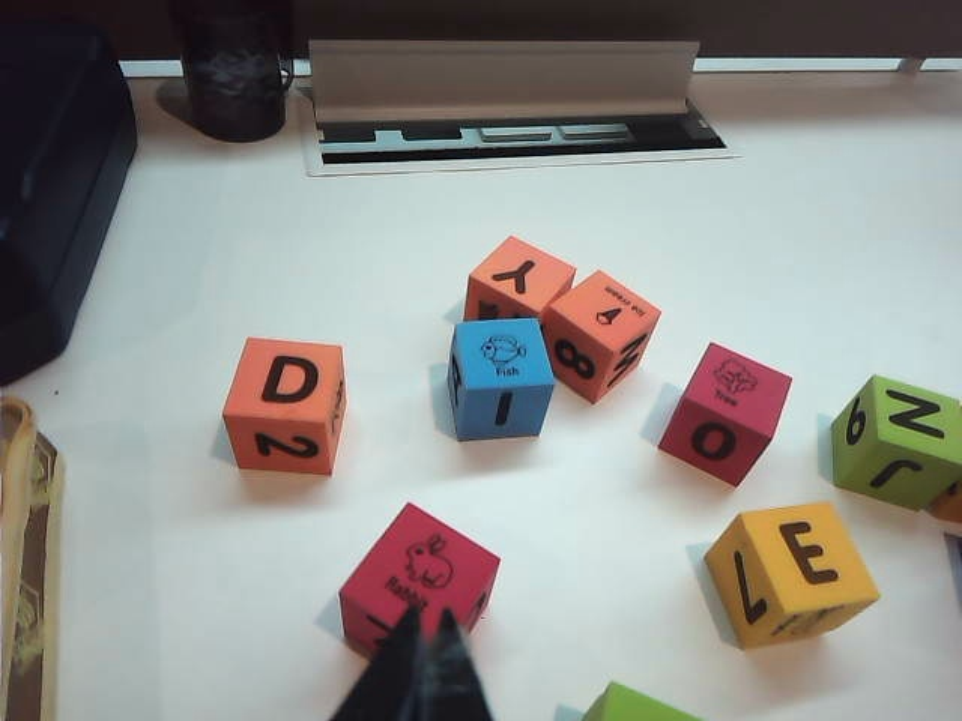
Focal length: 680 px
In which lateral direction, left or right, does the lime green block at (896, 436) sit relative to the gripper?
right
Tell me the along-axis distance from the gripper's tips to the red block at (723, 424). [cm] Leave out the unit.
24.9
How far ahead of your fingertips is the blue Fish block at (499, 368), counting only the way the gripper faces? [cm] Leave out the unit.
26.1
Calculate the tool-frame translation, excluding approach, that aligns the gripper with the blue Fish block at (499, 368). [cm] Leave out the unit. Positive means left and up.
(-1.0, -10.5)
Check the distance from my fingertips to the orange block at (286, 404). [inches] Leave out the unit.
10.4
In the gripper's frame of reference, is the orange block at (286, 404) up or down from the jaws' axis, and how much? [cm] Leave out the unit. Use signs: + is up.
-10.5
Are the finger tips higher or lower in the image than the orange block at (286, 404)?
lower
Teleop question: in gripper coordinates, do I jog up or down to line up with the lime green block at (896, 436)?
down
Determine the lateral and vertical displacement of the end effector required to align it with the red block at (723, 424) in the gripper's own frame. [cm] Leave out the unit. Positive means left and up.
(-13.3, -13.3)
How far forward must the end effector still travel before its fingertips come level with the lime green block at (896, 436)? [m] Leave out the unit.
0.247
